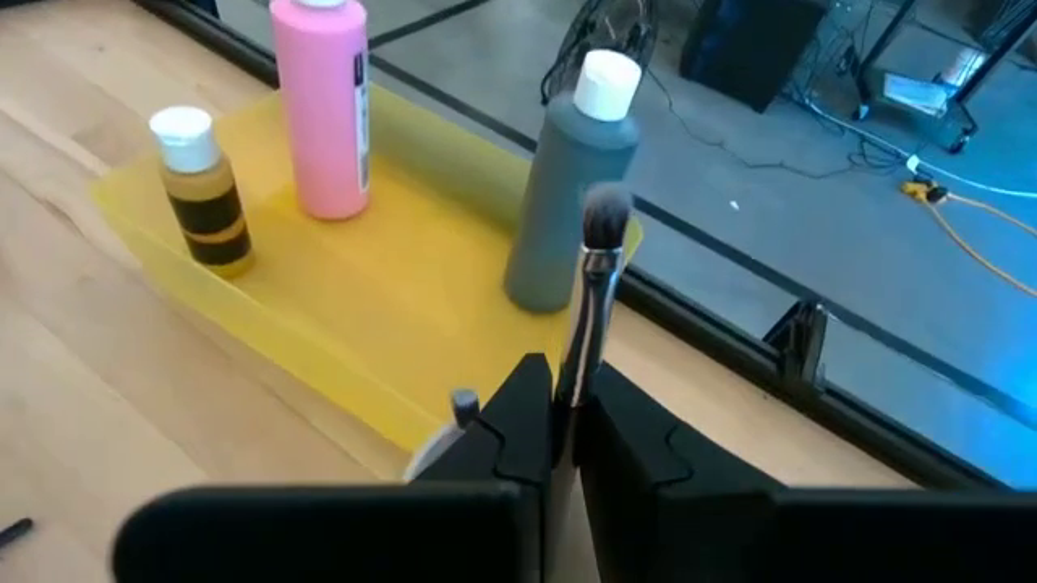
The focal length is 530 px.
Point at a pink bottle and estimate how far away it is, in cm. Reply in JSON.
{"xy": [329, 196], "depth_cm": 35.1}
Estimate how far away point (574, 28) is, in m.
1.89
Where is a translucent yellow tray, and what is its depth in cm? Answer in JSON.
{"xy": [368, 305], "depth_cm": 32.9}
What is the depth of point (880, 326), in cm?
169.9
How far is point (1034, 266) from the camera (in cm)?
209.0
